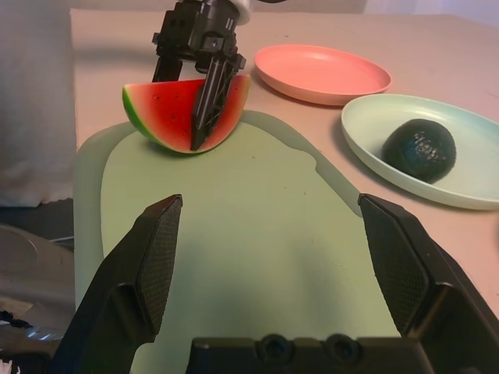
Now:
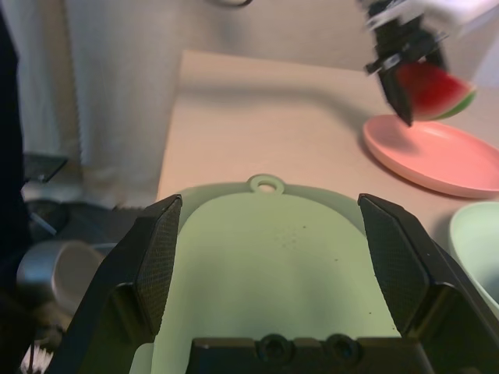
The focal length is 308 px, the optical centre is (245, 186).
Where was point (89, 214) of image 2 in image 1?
[10, 219]
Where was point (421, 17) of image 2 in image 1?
out of view
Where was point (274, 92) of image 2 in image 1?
hidden
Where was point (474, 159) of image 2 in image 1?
[352, 73]
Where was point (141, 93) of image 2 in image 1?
[33, 74]
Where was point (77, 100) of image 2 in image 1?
out of view
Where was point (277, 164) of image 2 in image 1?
hidden
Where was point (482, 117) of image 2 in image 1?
[359, 41]
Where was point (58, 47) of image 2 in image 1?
out of view
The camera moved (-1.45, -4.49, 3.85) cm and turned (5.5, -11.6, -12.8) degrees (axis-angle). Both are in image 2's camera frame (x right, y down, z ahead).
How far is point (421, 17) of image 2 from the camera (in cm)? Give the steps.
Same point in image 1: out of view, so can't triangulate
Depth by eye ≈ 30.2 cm
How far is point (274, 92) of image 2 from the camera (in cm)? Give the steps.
Same point in image 1: hidden, so can't triangulate
Depth by eye ≈ 51.5 cm
